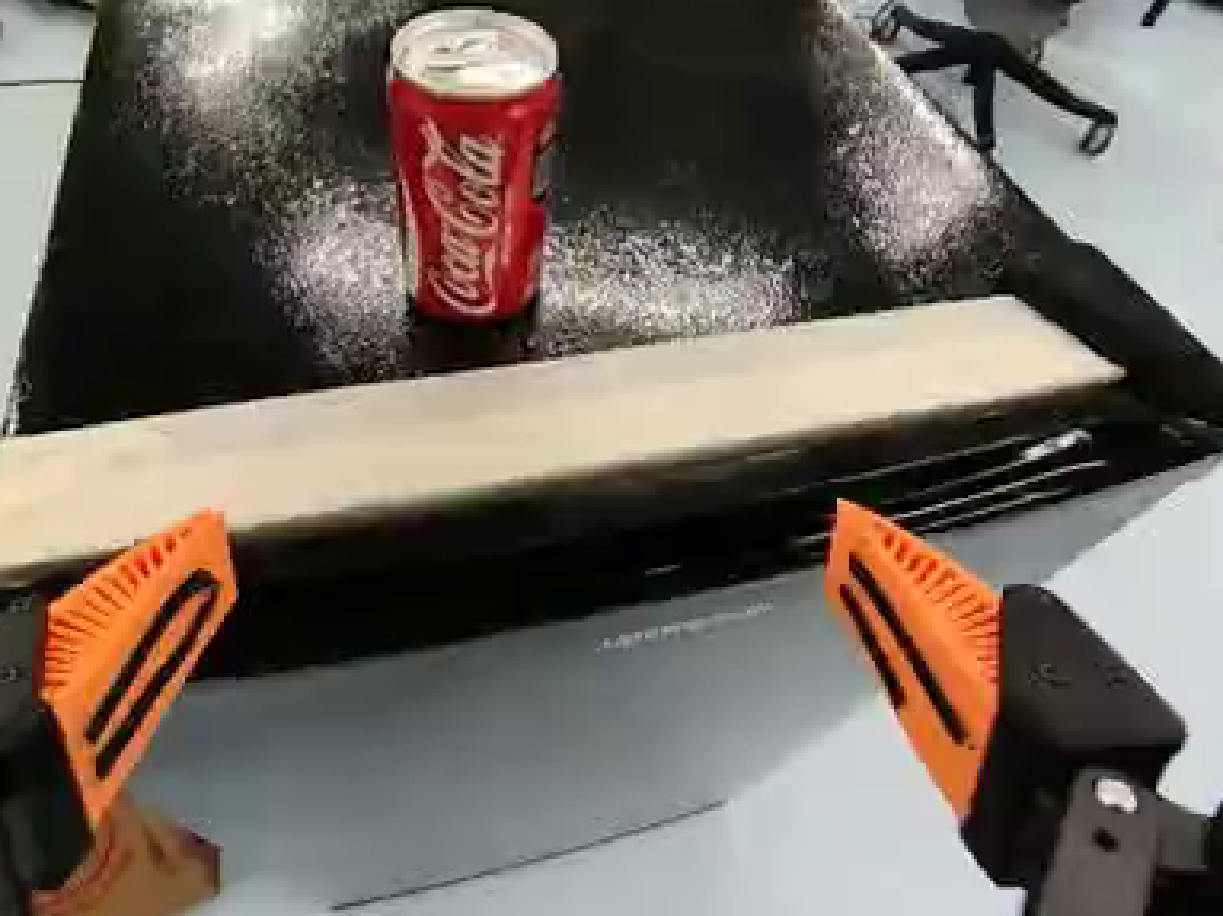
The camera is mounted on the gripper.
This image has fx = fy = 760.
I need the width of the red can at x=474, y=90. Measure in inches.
approx. 2.1 inches

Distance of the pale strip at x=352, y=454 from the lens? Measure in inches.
approx. 10.5 inches

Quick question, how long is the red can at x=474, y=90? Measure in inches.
approx. 4.4 inches

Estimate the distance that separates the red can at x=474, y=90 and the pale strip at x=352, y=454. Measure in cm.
approx. 12.8 centimetres

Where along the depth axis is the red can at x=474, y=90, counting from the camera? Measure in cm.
approx. 23.5 centimetres

